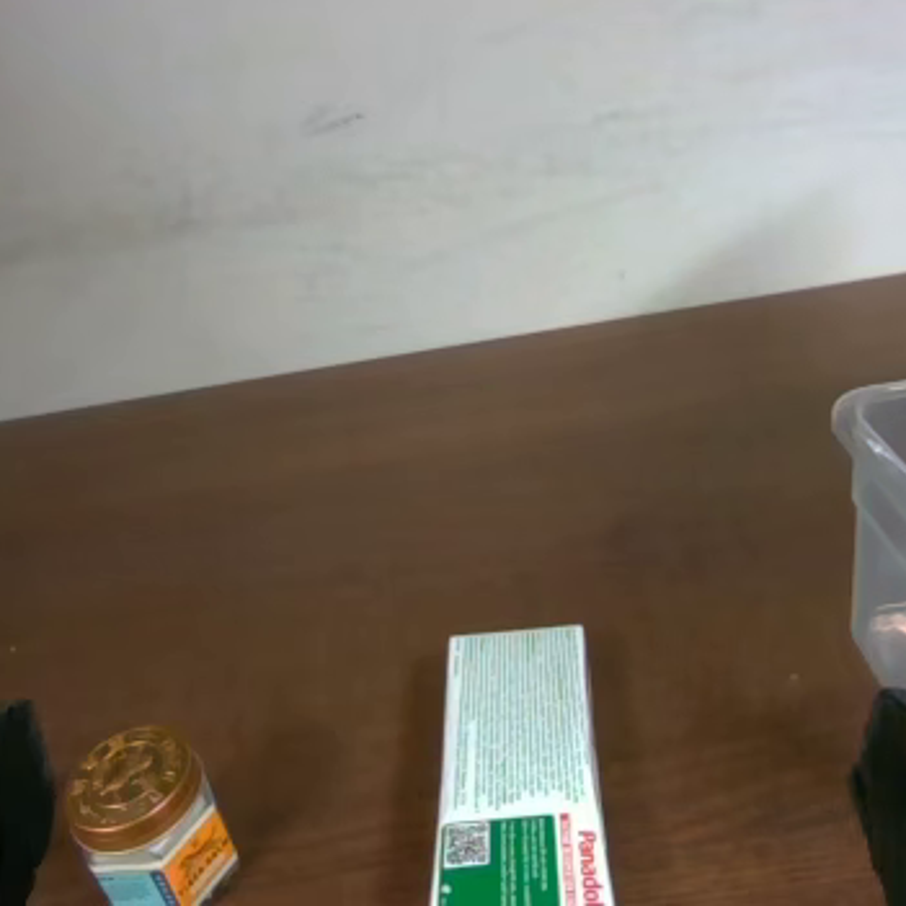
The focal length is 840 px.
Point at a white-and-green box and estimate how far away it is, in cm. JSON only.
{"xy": [514, 749], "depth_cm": 26.8}
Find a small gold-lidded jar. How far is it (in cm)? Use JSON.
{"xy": [145, 809], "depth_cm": 23.9}
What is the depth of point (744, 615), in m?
0.345
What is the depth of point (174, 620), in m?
0.395
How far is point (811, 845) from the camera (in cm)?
25.6
